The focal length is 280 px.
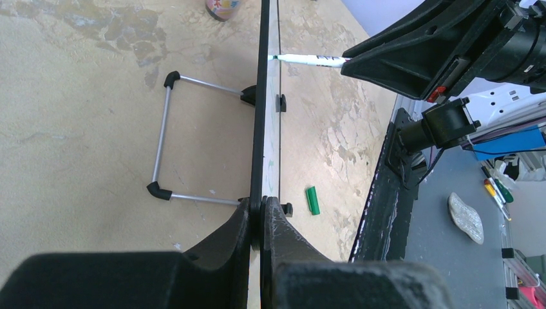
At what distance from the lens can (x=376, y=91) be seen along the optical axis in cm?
64.9

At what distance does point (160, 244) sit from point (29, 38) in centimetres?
23.5

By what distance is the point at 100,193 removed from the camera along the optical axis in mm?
256

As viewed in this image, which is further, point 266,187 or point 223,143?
point 223,143

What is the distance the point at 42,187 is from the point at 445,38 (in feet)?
1.16

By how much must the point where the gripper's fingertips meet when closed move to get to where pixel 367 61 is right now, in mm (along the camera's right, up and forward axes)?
(90, 112, 104)

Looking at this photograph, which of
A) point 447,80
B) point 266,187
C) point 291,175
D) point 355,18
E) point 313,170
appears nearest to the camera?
point 266,187

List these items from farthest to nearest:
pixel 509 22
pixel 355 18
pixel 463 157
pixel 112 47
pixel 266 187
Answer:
pixel 463 157 → pixel 355 18 → pixel 112 47 → pixel 509 22 → pixel 266 187

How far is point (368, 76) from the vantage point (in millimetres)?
264

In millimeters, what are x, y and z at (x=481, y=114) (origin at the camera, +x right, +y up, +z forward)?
(367, 76, 490)

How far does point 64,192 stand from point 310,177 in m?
0.30

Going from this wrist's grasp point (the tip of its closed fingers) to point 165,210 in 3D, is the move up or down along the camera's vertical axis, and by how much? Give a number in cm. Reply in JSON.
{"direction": "down", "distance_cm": 3.1}

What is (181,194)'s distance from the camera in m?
0.30

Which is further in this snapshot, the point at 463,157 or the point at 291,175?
the point at 463,157

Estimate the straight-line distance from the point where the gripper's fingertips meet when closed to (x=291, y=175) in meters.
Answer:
0.26

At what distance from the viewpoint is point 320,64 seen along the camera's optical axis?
0.27m

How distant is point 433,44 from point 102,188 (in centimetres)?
31.9

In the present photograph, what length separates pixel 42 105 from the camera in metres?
0.25

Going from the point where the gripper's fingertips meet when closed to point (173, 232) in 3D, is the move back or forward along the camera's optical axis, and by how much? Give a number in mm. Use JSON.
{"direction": "forward", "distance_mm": 135}

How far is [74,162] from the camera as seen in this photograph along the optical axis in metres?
0.25

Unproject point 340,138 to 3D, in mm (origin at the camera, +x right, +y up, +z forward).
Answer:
(116, 34, 505)

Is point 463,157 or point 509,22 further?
point 463,157

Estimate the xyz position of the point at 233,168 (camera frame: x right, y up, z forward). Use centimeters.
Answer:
(-5.5, -1.4, 35.1)

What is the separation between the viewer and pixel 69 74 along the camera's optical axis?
0.27 m

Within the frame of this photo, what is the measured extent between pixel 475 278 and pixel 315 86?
57.2 centimetres

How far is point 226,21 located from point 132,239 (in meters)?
0.34

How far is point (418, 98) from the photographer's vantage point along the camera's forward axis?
0.26 metres
